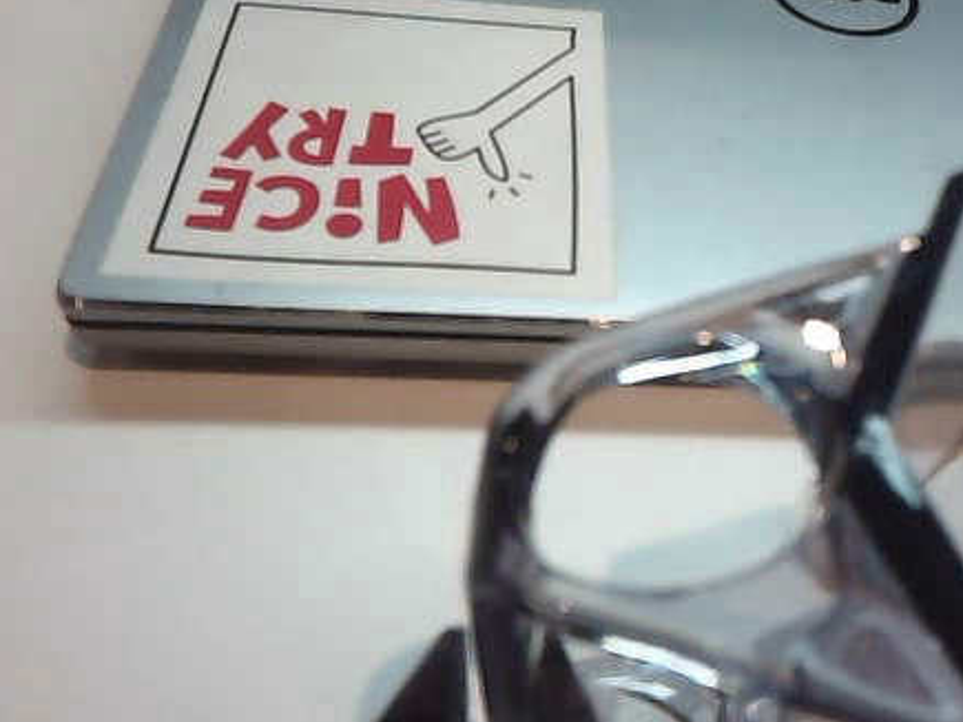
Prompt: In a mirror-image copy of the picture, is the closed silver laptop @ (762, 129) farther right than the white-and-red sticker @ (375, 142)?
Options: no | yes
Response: no

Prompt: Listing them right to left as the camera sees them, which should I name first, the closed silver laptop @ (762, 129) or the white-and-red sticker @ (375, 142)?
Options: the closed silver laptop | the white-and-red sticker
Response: the closed silver laptop

